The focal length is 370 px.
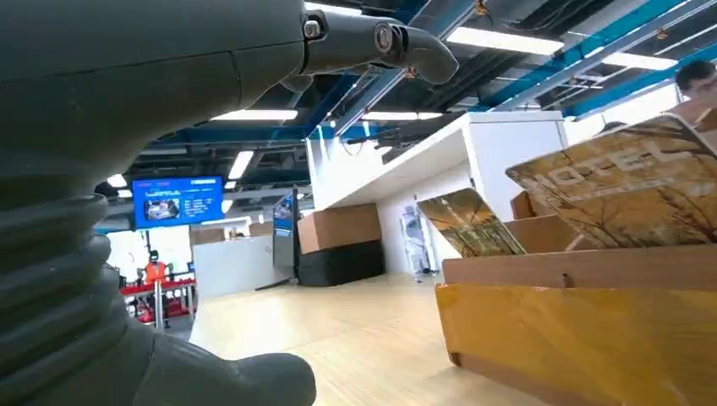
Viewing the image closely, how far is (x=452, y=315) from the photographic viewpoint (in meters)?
0.223

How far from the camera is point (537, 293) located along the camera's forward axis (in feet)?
0.535

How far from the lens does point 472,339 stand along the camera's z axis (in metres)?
0.207

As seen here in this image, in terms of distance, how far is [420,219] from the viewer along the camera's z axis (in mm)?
905

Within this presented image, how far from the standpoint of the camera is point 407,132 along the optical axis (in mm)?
703

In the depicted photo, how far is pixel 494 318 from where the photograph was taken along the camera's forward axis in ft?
0.623

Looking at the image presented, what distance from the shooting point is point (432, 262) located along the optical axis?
86.4 cm
